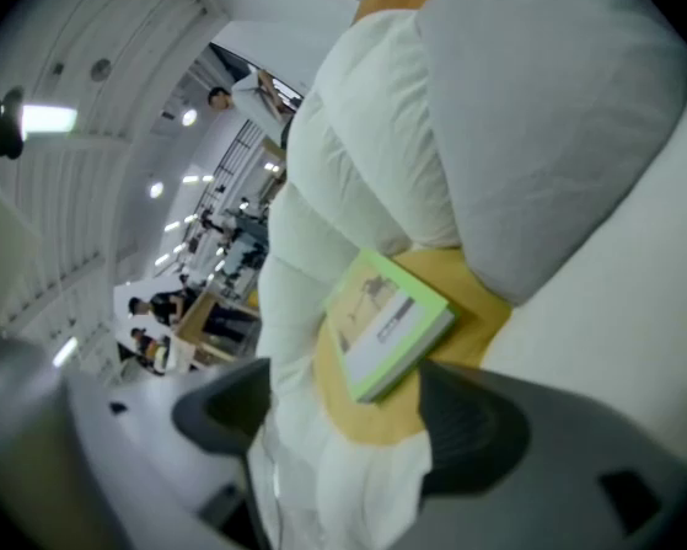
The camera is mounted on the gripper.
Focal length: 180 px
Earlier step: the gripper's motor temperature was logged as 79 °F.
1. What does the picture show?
A gripper is over a green-edged book lying on a white and yellow flower-shaped cushion, with people and tables in a large bright room behind.
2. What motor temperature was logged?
79 °F
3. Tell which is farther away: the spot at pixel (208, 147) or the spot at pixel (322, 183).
the spot at pixel (208, 147)
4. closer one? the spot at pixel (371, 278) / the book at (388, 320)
the book at (388, 320)
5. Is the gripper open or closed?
It is open.
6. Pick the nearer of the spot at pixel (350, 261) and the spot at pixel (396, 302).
the spot at pixel (396, 302)
